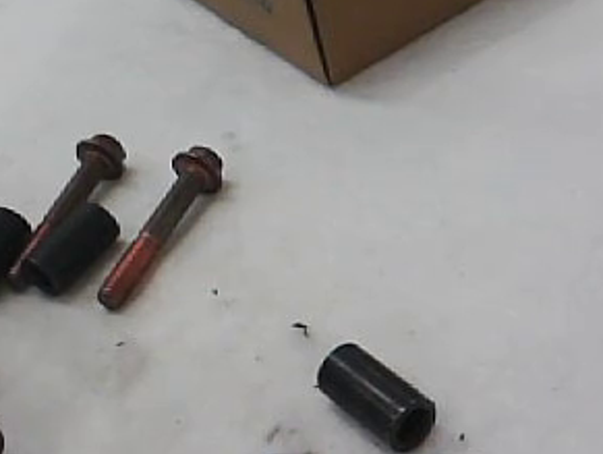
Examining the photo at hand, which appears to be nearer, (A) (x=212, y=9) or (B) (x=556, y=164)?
(B) (x=556, y=164)

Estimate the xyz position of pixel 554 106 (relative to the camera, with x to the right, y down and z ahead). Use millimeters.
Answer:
(97, -46, 386)

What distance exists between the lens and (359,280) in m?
0.339

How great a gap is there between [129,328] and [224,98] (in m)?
0.133

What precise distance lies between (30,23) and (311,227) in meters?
0.246

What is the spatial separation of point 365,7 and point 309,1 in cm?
2.8

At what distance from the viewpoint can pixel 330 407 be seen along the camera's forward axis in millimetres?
301

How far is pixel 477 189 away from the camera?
0.360 m

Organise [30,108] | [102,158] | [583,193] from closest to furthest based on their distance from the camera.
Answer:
[583,193]
[102,158]
[30,108]

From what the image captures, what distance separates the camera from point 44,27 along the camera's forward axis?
0.532m

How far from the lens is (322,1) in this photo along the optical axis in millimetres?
407

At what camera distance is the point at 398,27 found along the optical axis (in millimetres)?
436

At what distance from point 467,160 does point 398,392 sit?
0.404ft

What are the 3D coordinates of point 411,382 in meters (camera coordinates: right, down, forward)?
(0.033, 0.047, 0.301)

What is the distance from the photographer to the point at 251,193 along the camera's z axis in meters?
0.389

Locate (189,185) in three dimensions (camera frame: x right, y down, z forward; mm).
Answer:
(-42, -15, 384)

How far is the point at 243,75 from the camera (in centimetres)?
45.4

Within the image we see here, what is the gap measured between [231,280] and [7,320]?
3.20 inches

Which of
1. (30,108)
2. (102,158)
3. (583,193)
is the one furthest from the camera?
(30,108)

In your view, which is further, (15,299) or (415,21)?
(415,21)

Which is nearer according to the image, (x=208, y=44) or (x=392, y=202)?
(x=392, y=202)

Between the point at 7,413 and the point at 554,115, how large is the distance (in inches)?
8.73

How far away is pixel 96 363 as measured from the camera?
0.339 m
